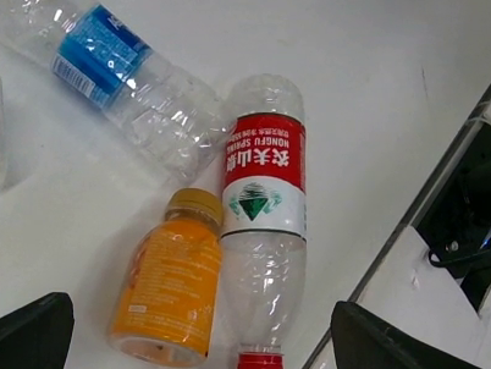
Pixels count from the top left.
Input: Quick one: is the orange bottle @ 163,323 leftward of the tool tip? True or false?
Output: true
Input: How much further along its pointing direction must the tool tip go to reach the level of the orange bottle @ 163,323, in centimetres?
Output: 6.3 centimetres
